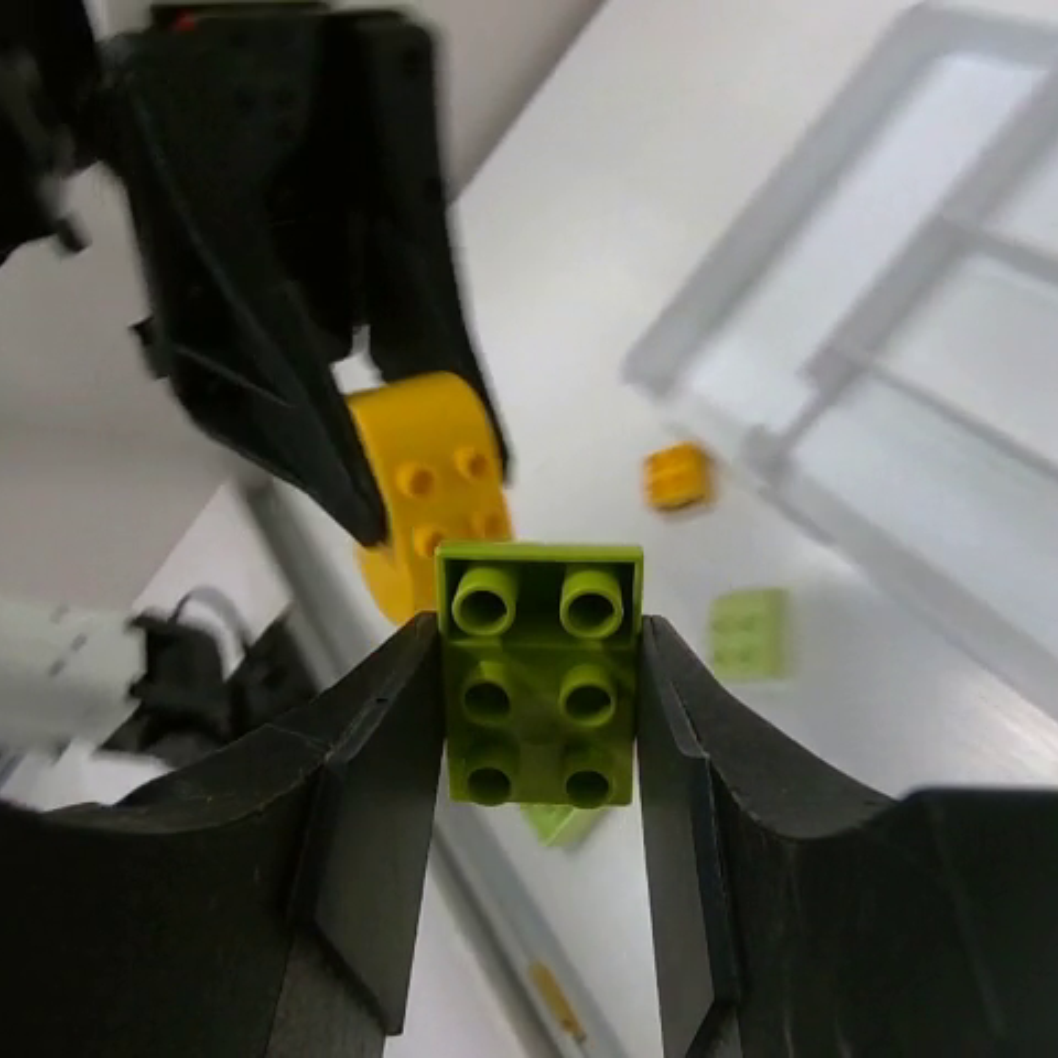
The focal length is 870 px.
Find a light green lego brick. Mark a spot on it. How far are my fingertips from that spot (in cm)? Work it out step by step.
Where the fingertips would meet: at (540, 634), depth: about 14.9 cm
Light green lego brick: at (748, 618), depth: about 42.7 cm
Forward = object depth - fingertip depth = 42.7 - 14.9 = 27.8 cm
Right of the fingertips: about 9.1 cm
Down from the fingertips: about 2.8 cm
Distance = sqrt(forward^2 + right^2 + down^2) = sqrt(27.8^2 + 9.1^2 + 2.8^2) = 29.4 cm
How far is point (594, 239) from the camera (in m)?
0.627
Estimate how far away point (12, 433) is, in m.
0.686
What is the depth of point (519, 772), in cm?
14.0
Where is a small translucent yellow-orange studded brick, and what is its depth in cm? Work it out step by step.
Pixel: (675, 472)
Opposite edges: (644, 477), (710, 477)
Size in the image = 710 - 644 = 66 px
Physical size: about 3.8 cm
Depth = focal length * physical size / size in the image = 870 * 3.8 / 66 = 50.1 cm
